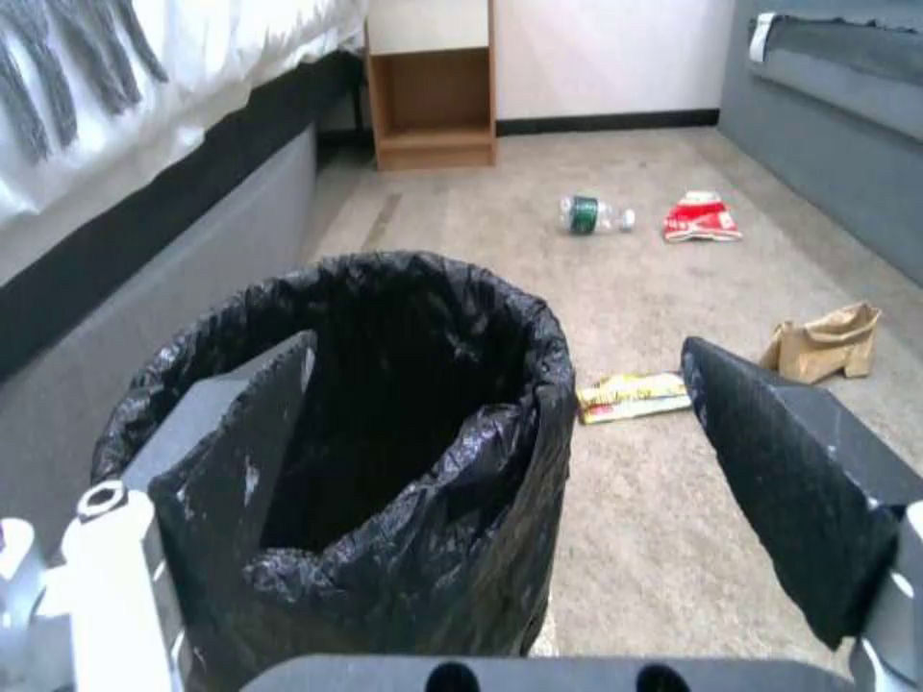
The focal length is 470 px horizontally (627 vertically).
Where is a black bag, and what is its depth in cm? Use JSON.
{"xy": [402, 534], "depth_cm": 19.7}
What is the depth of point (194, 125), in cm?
67.5
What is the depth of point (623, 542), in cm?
51.1
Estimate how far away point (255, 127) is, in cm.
92.3
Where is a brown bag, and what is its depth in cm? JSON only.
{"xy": [835, 342], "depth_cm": 67.8}
